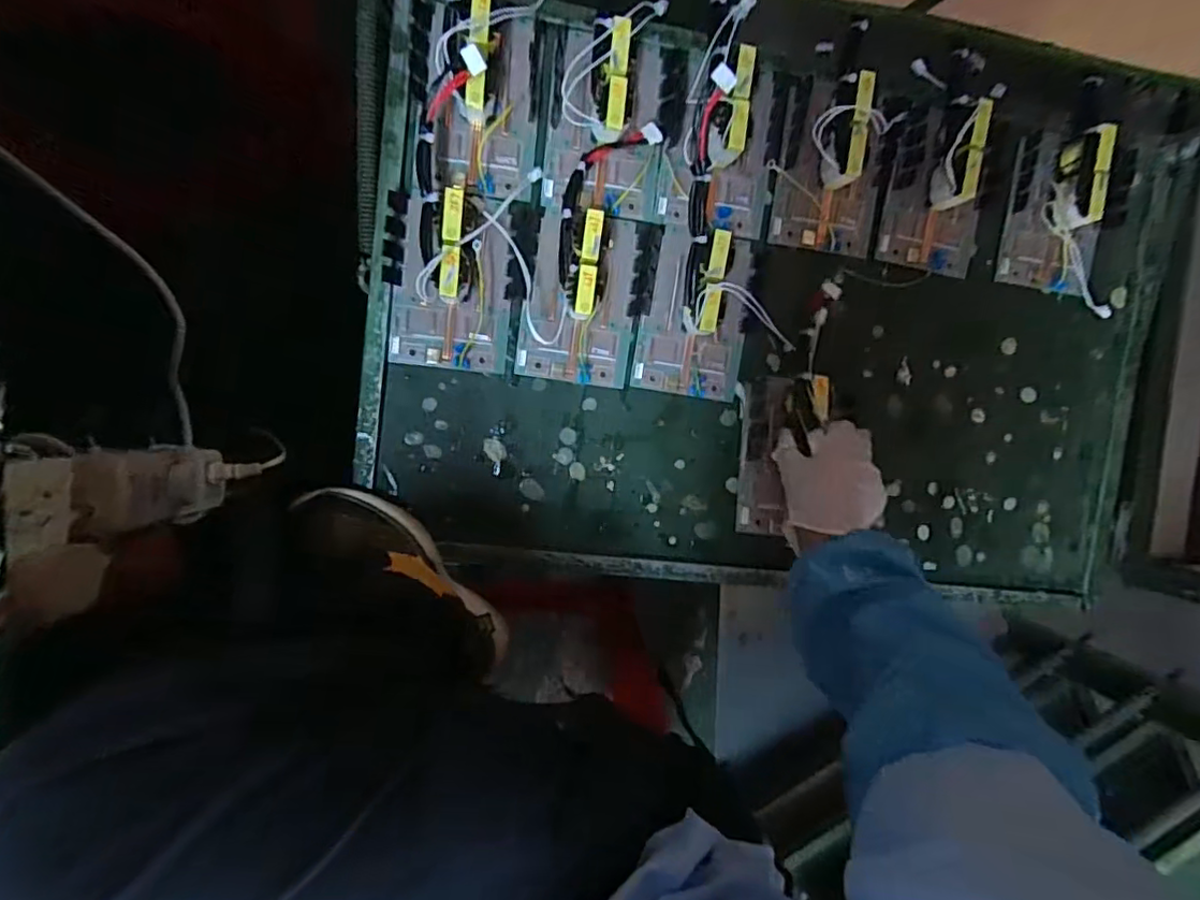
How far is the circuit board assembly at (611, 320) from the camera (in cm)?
59.9
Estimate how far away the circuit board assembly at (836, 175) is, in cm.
62.0
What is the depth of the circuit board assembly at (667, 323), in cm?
61.3
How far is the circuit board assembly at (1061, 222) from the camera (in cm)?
66.6
